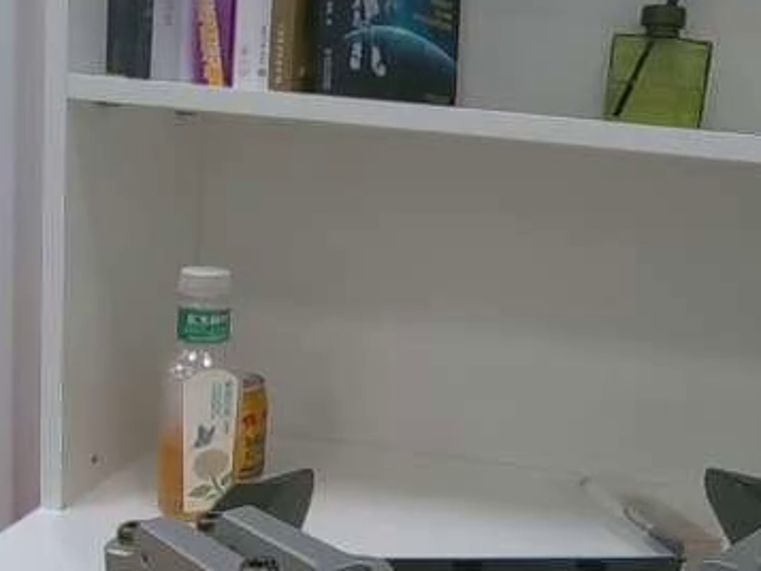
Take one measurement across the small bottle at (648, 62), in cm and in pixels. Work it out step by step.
True span: about 8.4 cm
Opposite edges: (611, 59), (709, 69)
Span in pixels = sqrt((709 - 611)^2 + (69 - 59)^2) = 99 px
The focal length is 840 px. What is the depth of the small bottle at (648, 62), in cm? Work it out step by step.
Distance from the camera = focal length * true span / span in pixels = 840 * 8.4 / 99 = 71.3 cm
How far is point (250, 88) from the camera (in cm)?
63.4
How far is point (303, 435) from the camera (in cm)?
86.0
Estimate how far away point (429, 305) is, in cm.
82.6
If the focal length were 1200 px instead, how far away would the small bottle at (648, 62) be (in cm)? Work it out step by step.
Distance from the camera = focal length * true span / span in pixels = 1200 * 8.4 / 99 = 101.8 cm
